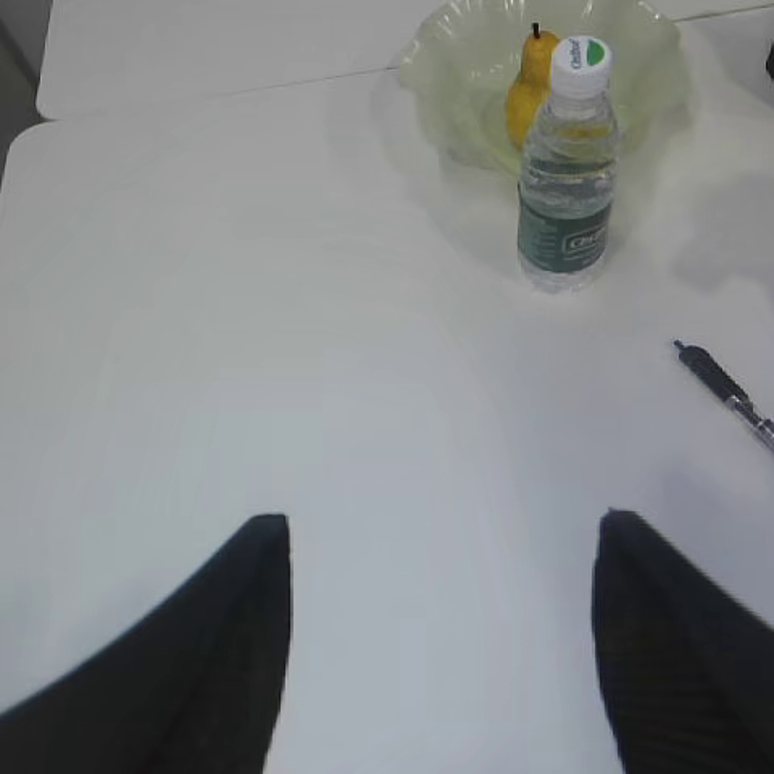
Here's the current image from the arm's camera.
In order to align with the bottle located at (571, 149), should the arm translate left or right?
Right, I think.
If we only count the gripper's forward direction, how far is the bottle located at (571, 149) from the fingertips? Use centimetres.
Something like 36.4 centimetres.
